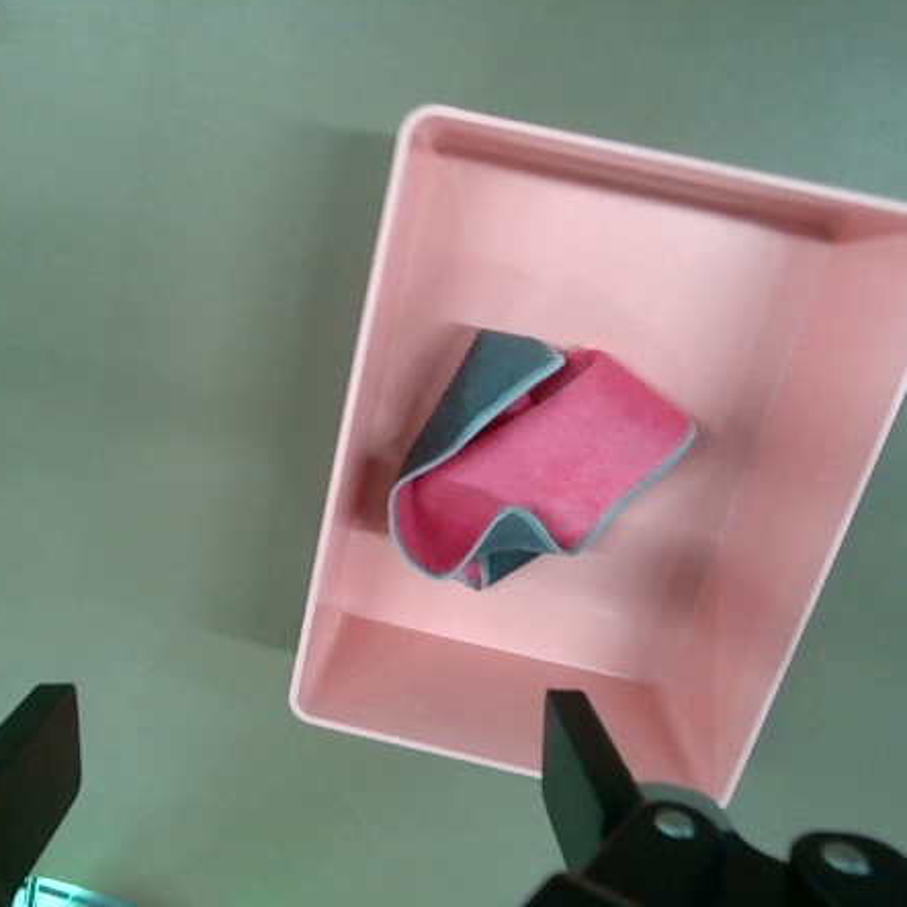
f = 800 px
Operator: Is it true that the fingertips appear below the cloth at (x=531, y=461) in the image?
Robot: yes
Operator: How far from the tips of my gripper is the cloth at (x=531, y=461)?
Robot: 30 centimeters
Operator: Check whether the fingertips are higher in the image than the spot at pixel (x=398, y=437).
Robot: no
